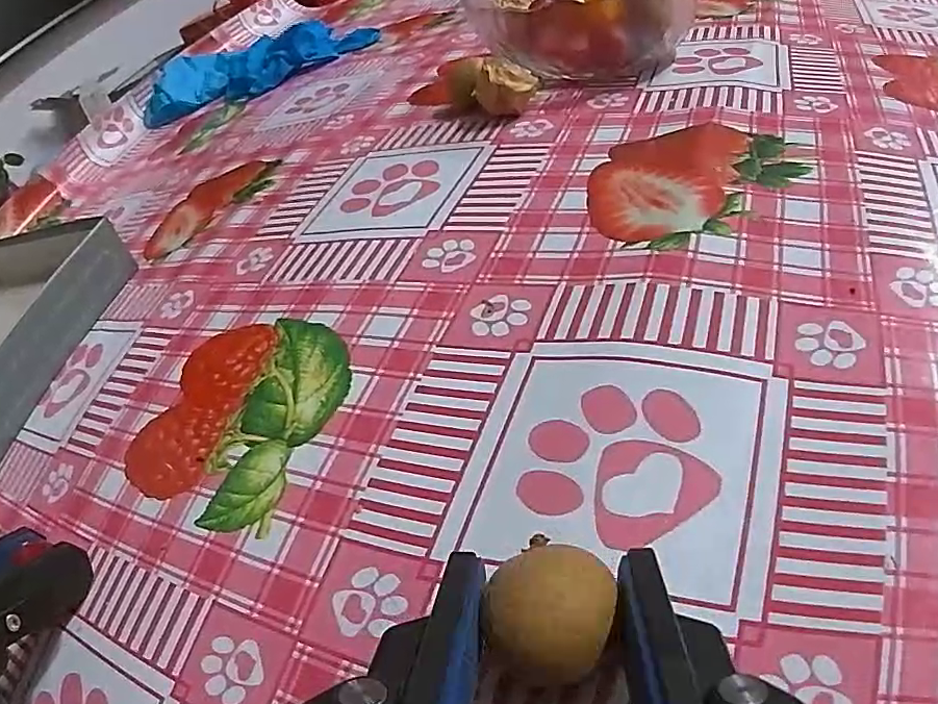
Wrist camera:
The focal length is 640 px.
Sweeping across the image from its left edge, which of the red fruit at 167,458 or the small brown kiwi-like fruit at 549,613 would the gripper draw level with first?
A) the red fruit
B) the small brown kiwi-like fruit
A)
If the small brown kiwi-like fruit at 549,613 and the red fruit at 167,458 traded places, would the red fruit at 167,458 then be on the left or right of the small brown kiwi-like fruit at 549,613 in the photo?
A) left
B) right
B)
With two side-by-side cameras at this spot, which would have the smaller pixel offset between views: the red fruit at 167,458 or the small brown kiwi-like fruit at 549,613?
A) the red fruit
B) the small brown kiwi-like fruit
A)
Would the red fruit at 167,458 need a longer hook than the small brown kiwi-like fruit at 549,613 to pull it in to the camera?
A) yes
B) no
A)
